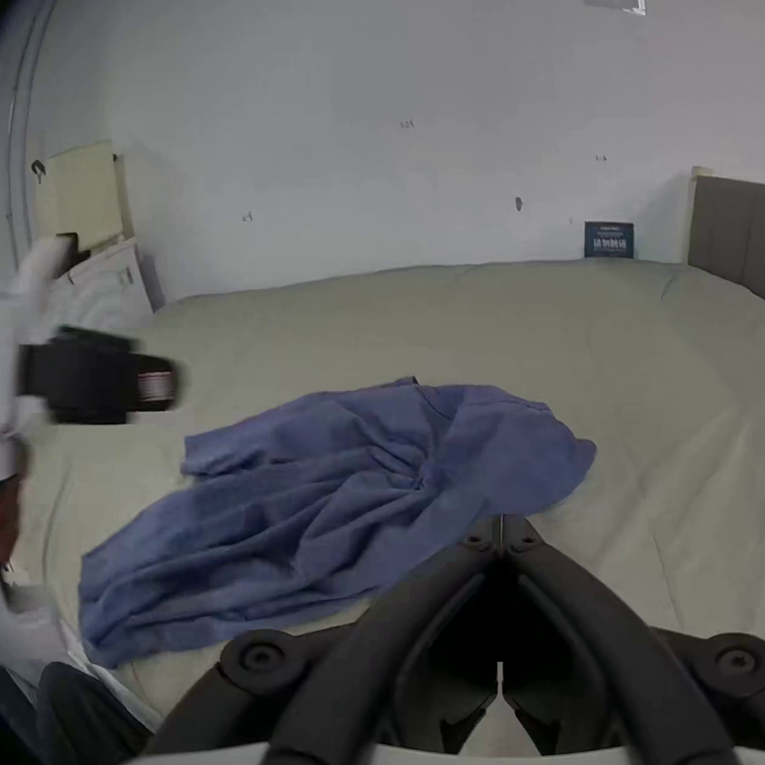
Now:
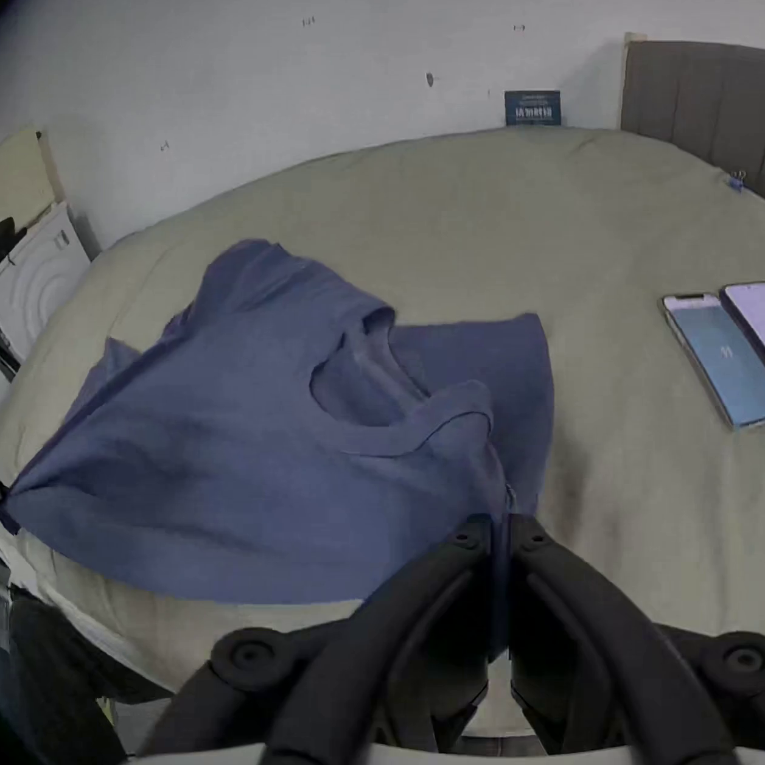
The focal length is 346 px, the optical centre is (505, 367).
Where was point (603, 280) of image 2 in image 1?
[732, 448]
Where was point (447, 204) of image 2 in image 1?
[577, 356]
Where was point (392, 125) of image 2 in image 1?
[480, 245]
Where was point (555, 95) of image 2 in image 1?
[629, 228]
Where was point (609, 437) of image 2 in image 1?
[760, 580]
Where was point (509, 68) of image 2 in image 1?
[590, 198]
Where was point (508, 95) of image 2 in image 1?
[588, 226]
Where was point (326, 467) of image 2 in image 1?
hidden
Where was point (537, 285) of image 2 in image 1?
[687, 455]
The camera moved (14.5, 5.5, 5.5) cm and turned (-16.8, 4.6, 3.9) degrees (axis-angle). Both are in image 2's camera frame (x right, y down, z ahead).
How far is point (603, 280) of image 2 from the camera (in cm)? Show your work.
Match in image 1: (732, 448)
Lens distortion: too large to triangulate
Depth ~ 31.7 cm
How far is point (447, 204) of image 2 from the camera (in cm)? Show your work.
Match in image 1: (577, 356)
Lens distortion: too large to triangulate
Depth ~ 44.7 cm
